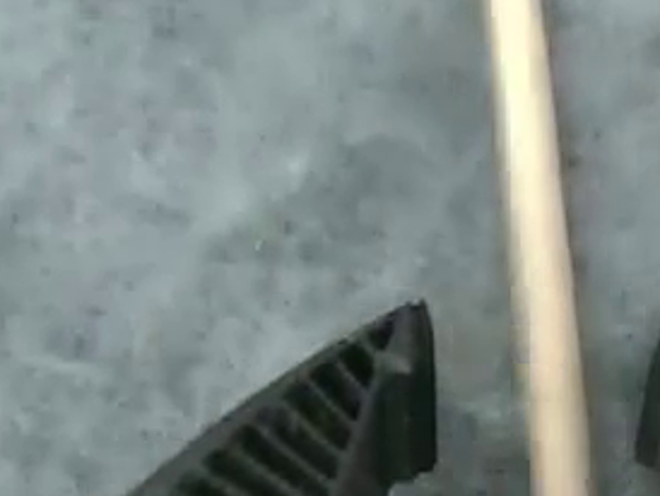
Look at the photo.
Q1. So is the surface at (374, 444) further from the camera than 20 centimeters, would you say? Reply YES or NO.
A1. NO.

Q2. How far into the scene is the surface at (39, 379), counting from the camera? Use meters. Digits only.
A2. 0.173

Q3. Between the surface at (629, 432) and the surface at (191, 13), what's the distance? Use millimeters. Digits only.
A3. 90

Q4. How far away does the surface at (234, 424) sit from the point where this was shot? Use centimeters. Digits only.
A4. 11.2

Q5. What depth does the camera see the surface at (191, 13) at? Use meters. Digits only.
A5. 0.171

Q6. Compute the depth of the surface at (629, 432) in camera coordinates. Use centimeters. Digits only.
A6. 15.0

